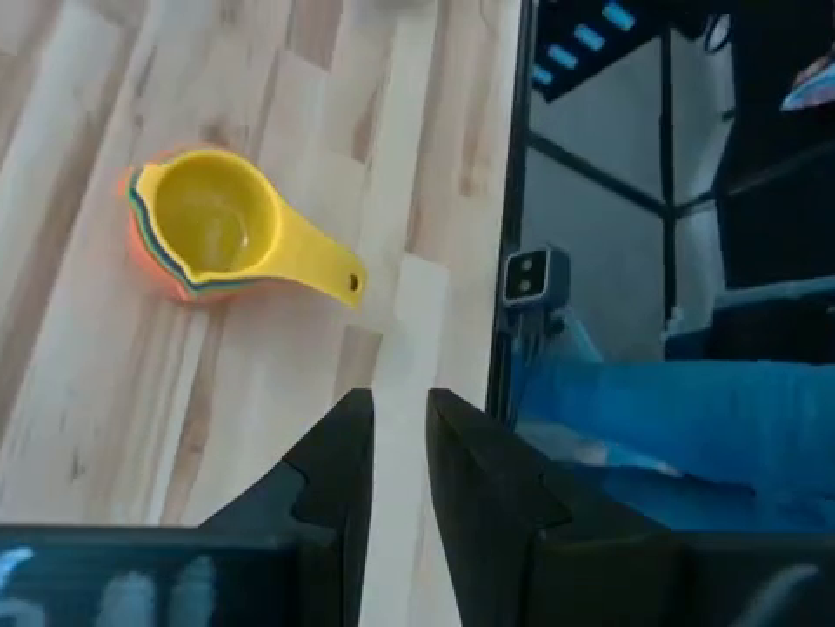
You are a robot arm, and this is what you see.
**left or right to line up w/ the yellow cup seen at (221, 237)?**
Left

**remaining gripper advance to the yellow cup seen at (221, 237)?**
25.0 cm

